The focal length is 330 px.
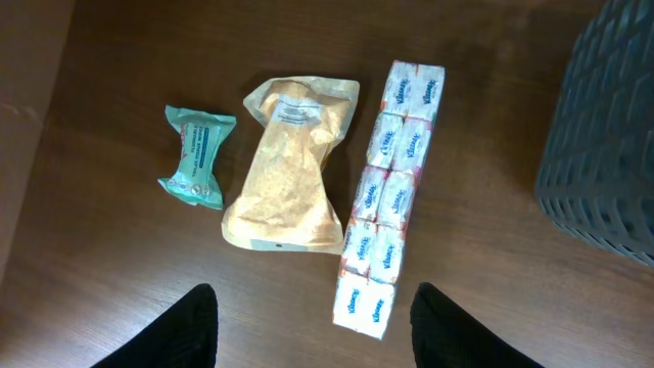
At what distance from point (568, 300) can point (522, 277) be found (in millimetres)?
50

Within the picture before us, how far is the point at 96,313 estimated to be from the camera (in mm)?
467

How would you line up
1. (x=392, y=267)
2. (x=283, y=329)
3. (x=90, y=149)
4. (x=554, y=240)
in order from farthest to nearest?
(x=90, y=149)
(x=283, y=329)
(x=554, y=240)
(x=392, y=267)

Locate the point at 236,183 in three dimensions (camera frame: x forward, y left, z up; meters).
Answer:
(0.434, 0.119, 0.002)

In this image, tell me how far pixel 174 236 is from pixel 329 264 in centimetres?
21.7

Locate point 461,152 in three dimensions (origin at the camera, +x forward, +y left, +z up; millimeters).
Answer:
(381, -153, 37)

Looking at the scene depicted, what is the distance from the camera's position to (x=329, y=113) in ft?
1.272

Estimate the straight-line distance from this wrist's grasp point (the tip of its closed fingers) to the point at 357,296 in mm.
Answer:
243

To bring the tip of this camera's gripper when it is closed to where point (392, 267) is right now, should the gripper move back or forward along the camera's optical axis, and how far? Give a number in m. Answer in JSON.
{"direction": "forward", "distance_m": 0.224}

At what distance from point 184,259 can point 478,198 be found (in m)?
0.379

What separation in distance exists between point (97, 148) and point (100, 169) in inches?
1.22

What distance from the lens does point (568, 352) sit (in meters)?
0.349

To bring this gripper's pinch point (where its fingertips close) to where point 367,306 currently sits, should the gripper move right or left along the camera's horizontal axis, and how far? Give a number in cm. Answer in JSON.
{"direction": "right", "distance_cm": 3.9}

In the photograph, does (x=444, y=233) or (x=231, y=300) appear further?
(x=231, y=300)

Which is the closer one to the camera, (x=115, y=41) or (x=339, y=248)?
(x=339, y=248)

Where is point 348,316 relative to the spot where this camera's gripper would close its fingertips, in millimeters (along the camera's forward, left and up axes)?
(229, -21, -95)

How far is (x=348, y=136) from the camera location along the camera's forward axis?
16.06 inches

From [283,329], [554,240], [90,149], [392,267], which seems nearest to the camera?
[392,267]

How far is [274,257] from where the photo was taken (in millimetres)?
419

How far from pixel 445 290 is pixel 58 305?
54.1cm

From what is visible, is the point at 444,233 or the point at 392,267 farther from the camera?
the point at 444,233

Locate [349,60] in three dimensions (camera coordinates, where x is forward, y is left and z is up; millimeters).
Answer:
(412, -27, 154)

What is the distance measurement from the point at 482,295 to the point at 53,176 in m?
0.615

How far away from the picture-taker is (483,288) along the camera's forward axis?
1.210 ft

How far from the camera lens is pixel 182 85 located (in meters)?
0.457

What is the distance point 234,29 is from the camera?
0.446 meters

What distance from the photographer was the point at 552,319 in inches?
13.93
